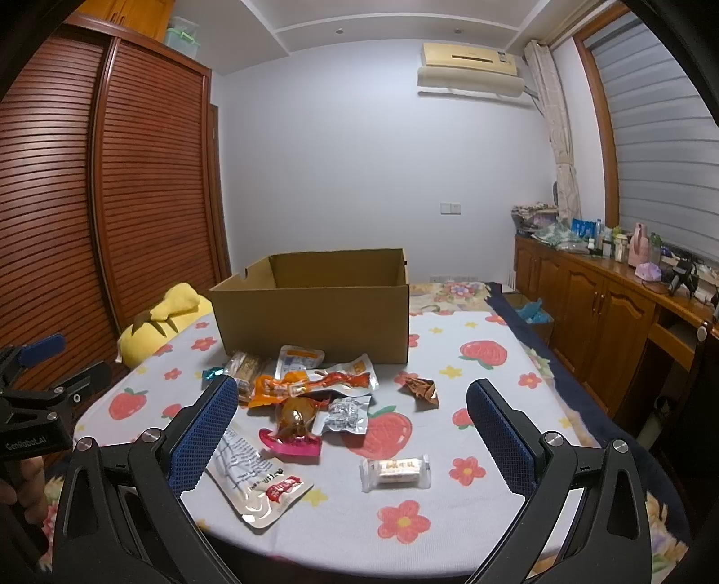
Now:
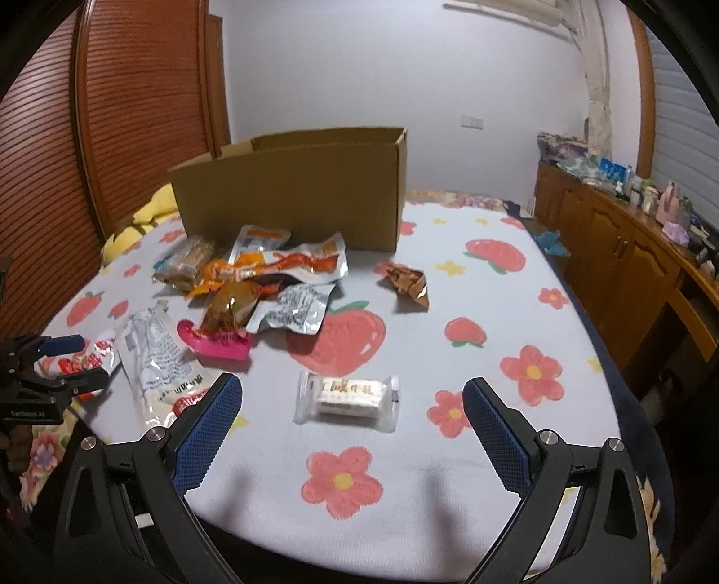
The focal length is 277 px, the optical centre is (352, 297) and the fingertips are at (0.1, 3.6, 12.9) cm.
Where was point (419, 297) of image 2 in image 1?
[431, 399]
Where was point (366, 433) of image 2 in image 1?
[413, 491]
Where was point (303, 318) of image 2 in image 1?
[354, 423]
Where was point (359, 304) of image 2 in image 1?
[389, 408]
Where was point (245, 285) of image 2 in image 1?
[304, 401]
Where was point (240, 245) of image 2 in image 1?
[283, 363]
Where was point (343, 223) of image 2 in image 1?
[365, 345]
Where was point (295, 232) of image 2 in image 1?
[327, 352]
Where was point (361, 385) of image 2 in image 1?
[405, 462]
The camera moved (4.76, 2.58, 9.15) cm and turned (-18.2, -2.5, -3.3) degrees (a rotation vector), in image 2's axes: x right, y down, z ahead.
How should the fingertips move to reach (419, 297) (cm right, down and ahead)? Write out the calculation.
In image 1: (431, 399)
Lens distortion: too large to triangulate
Depth ≈ 22.9 cm
Right of the camera ≈ 5.7 cm
Down from the camera ≈ 0.0 cm
From the fingertips = (right, down, depth) − fingertips = (5.7, 0.0, 22.9) − (0.1, 3.6, 12.9) = (5.6, -3.6, 10.0) cm
Between the fingers? no
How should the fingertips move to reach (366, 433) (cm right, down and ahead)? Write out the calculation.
In image 1: (413, 491)
Lens distortion: too large to triangulate
Depth ≈ 14.9 cm
Right of the camera ≈ 0.9 cm
Down from the camera ≈ 8.0 cm
From the fingertips = (right, down, depth) − fingertips = (0.9, 8.0, 14.9) − (0.1, 3.6, 12.9) = (0.8, 4.4, 2.0) cm
Between the fingers? no
